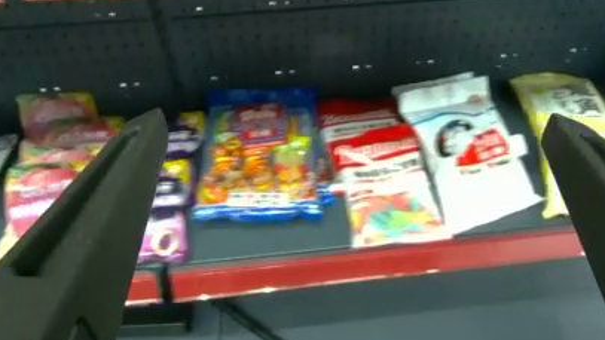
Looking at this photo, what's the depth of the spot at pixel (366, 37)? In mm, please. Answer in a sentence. Relative to the camera, the spot at pixel (366, 37) sits at a depth of 719 millimetres.
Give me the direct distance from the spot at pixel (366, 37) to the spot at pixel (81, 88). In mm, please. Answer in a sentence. The spot at pixel (366, 37) and the spot at pixel (81, 88) are 434 millimetres apart.
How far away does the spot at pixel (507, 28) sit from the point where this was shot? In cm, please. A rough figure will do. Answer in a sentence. Along the camera's viewing axis, the spot at pixel (507, 28) is 73 centimetres out.
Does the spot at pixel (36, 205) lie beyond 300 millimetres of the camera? yes
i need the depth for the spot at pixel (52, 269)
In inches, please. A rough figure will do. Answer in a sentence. The distance from the camera to the spot at pixel (52, 269) is 3 inches.
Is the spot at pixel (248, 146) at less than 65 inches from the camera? yes
